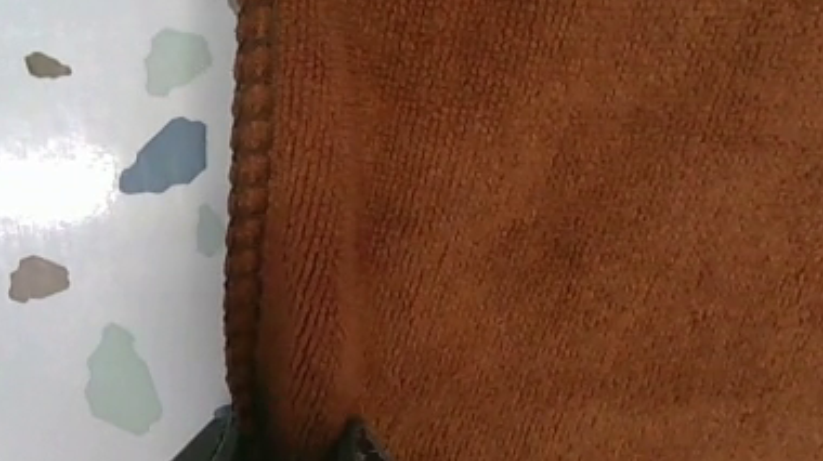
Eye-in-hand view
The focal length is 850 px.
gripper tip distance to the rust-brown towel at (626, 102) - 0.078 metres.
